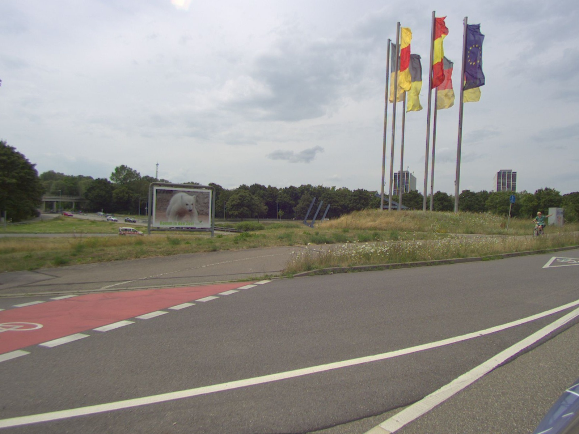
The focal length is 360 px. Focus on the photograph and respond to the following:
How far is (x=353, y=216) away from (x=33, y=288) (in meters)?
30.6

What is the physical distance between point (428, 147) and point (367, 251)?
2604 centimetres

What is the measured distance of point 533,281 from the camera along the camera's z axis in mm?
8466

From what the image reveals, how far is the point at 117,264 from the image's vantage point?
11.0 meters

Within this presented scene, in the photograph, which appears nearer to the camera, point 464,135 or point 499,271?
point 499,271

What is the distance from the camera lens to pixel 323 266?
1027cm

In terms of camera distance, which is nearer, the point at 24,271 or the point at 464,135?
the point at 24,271

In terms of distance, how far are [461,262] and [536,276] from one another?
3347 mm

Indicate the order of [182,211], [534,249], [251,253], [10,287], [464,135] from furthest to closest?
1. [182,211]
2. [464,135]
3. [534,249]
4. [251,253]
5. [10,287]

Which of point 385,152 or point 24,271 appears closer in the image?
point 24,271

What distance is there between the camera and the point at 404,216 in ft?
101

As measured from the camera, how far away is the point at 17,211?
5149 centimetres

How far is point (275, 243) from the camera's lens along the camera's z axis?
50.6 feet

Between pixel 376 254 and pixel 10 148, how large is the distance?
58145 millimetres

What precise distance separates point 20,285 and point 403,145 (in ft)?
132

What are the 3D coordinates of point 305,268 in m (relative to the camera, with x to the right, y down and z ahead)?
(0.46, 1.39, 10.17)

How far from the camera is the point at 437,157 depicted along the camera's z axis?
1389 inches

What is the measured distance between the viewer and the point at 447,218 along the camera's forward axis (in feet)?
103

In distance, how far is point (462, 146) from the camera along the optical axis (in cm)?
3818

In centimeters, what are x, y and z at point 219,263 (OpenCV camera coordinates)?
(-219, 141, 1126)

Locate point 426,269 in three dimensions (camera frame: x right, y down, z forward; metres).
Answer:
(4.08, 1.49, 10.70)

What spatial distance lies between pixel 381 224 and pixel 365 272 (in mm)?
21215

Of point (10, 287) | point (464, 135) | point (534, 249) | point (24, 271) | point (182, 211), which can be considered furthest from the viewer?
point (182, 211)
